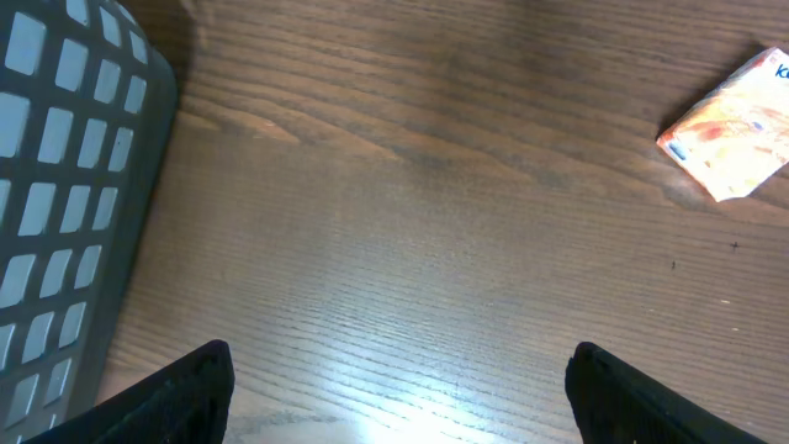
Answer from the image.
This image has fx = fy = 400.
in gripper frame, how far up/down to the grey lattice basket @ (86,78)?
5.0 cm up
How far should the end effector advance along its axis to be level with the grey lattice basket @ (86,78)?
approx. 13.9 cm
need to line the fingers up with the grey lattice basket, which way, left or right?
left
